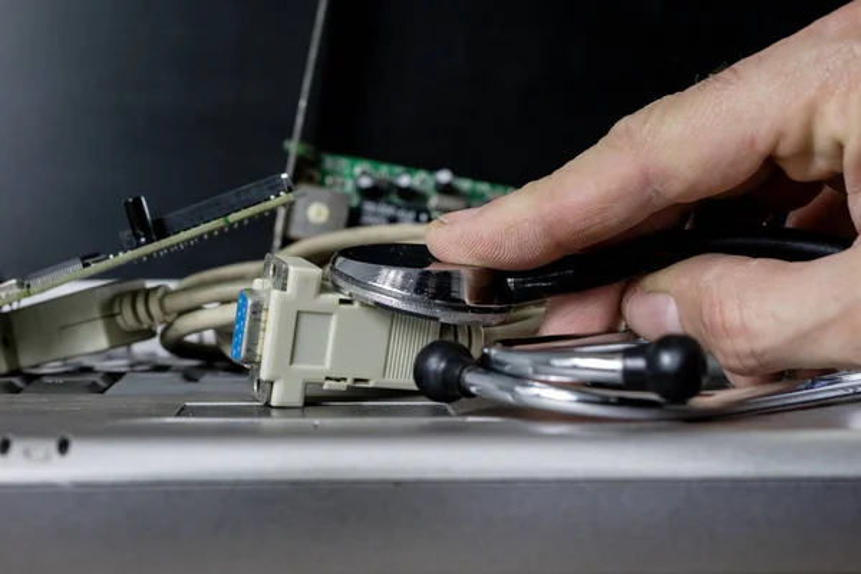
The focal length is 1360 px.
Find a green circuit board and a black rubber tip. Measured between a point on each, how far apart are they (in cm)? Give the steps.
Green circuit board: at (391, 175), depth ≈ 48.4 cm
Black rubber tip: at (667, 368), depth ≈ 24.7 cm
Gap in the image plane ≈ 7.9 cm
Depth gap = 48.4 - 24.7 = 23.7 cm
Distance = √(gap in the image plane² + depth gap²) = √(7.9² + 23.7²) = 25.0 cm
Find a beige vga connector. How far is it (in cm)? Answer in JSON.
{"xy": [325, 337], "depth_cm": 29.2}
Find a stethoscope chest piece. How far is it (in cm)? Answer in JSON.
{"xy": [421, 284], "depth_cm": 28.7}
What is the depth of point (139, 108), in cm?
45.7
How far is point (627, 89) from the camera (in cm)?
49.3
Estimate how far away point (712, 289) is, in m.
0.287
